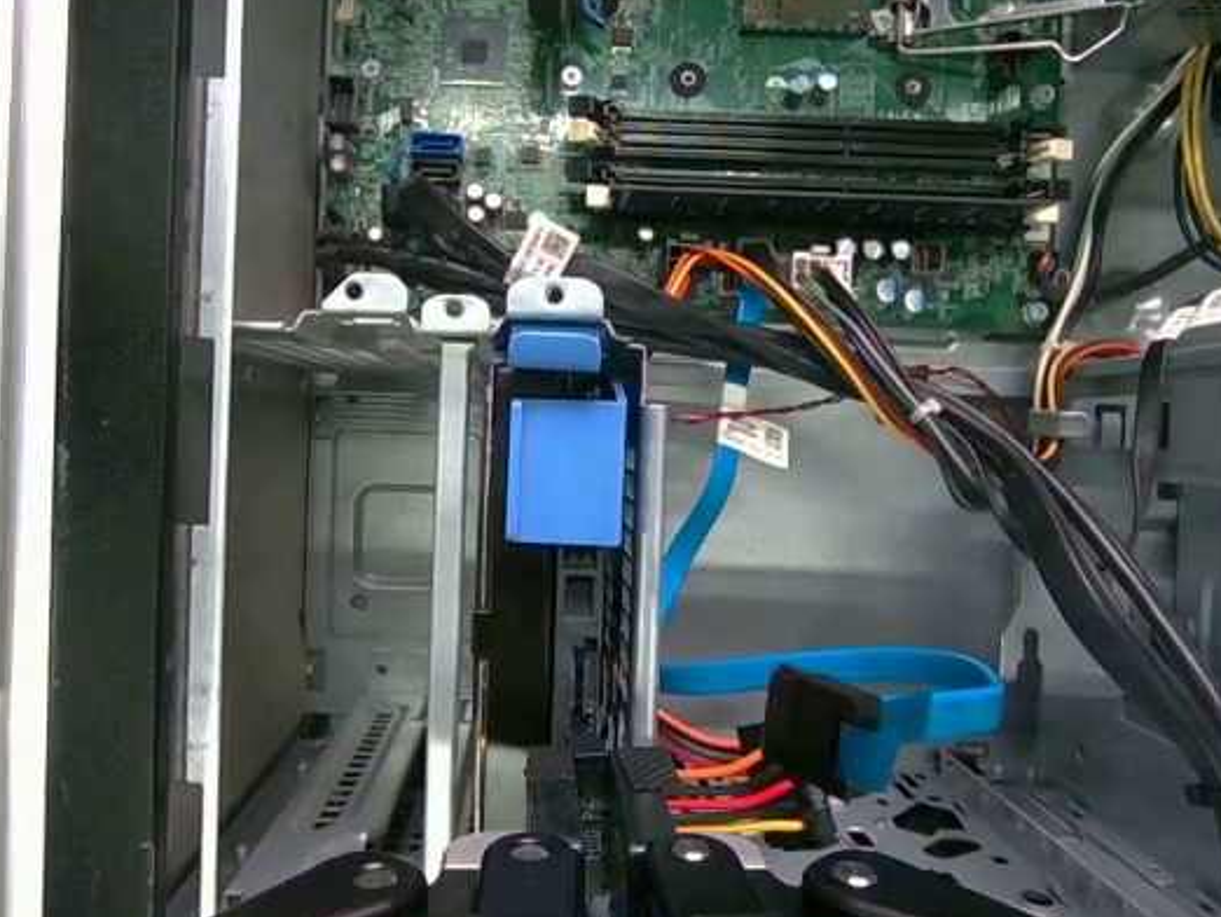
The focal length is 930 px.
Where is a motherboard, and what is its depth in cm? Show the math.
Pixel: (651, 57)
Edges: (329, 78), (1063, 100)
Size in the image = √((1063 - 329)² + (100 - 78)²) = 734 px
Actual size ≈ 24.3 cm
Distance from the camera = focal length × actual size / size in the image = 930 × 24.3 / 734 = 30.8 cm
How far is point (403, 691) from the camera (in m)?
0.319
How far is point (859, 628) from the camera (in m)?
0.326
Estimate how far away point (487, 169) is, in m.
0.307
